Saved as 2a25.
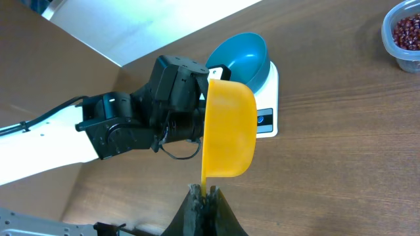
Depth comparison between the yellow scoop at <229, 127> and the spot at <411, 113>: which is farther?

The spot at <411, 113>.

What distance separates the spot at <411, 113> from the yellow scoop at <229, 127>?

394 mm.

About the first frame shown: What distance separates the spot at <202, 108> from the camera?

334 mm.

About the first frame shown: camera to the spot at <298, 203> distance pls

380 mm.

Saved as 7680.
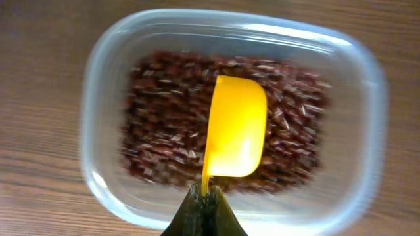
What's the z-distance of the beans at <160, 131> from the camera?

179 mm.

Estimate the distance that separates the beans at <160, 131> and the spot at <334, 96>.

157 mm.

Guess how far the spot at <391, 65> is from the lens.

197 mm.

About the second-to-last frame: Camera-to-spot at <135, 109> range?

282 mm.

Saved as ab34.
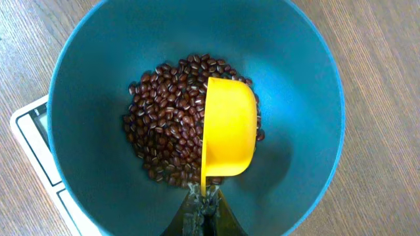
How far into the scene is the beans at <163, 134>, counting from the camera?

173 mm.

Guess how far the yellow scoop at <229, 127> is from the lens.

115 mm.

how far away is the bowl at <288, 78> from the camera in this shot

162 mm.

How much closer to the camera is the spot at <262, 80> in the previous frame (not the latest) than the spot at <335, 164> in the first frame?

187 mm.

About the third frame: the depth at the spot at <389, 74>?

258 mm.

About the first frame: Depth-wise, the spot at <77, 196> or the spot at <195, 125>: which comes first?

The spot at <195, 125>.

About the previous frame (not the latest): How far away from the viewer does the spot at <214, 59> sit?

184 mm.

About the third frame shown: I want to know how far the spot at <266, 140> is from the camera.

182 mm.

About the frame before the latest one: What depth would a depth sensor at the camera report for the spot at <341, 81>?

193 mm.

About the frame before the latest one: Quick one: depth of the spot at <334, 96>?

193 mm.

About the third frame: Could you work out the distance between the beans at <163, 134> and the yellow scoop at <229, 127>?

75 mm.

